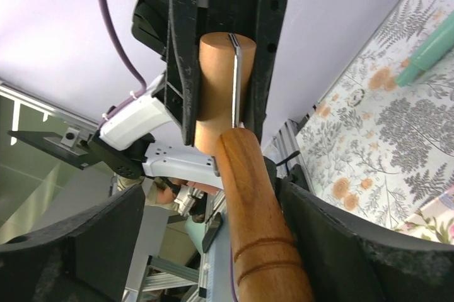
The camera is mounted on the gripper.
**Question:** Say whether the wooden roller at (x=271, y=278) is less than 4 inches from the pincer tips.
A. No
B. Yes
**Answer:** B.

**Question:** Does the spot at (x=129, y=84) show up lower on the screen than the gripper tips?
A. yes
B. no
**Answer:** B.

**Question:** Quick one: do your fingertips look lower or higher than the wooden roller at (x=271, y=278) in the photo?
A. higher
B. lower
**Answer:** A.

